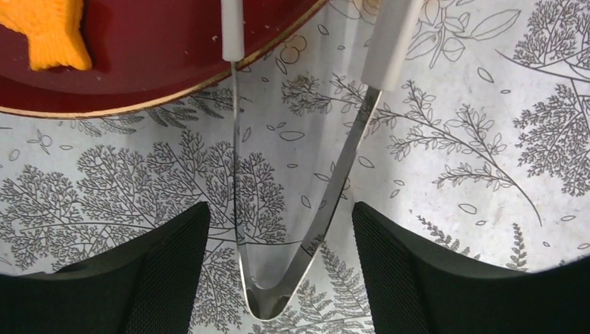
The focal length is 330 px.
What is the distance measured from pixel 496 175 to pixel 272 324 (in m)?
0.130

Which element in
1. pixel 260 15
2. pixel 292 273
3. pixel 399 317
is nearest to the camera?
pixel 399 317

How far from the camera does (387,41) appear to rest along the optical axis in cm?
12.2

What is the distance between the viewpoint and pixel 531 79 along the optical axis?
139 millimetres

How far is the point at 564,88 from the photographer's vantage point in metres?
0.139

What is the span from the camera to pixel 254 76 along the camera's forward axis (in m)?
0.147

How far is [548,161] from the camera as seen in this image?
5.70 inches

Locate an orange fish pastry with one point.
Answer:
[40,21]

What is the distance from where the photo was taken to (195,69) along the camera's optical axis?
14.2cm

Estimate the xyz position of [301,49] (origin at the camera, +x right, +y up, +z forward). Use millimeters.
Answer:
(3, 52, 143)

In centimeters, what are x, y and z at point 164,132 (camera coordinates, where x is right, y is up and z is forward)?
(-6.2, 1.7, 15.4)

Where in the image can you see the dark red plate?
[154, 40]

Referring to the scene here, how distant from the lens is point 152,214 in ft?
0.530

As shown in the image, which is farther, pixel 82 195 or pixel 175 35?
pixel 82 195

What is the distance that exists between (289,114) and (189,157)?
5.2 centimetres

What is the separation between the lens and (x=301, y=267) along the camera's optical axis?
161 mm

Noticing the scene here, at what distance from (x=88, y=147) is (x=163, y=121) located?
1.63 inches

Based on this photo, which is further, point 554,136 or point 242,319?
point 242,319

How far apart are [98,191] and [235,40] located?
0.367ft
